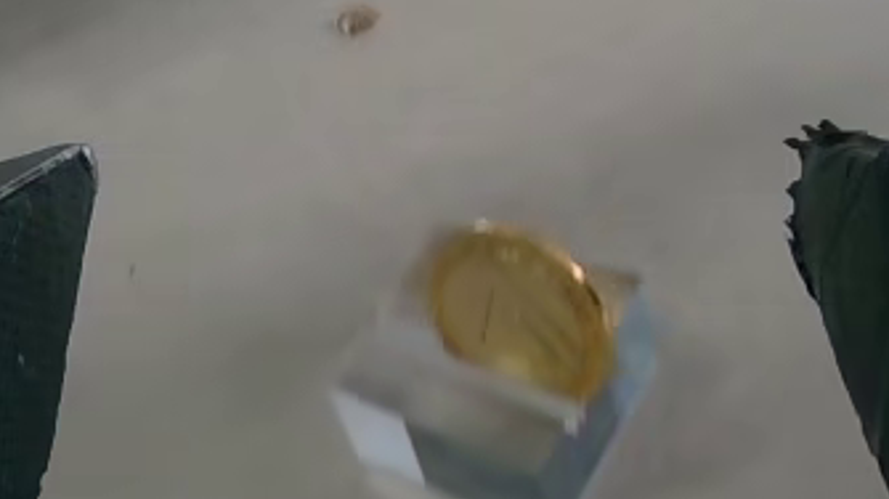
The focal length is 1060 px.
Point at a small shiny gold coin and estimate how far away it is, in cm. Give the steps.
Position in the image: (513, 306)
Edge pixels: (427, 271), (611, 339)
Size in pixels = √((611 - 427)² + (339 - 271)²) = 196 px
Real size ≈ 2.5 cm
Distance from the camera = focal length · real size / size in pixels = 1060 · 2.5 / 196 = 13.5 cm
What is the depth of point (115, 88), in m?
0.232
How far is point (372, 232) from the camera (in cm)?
17.9
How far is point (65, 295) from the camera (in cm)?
9.2
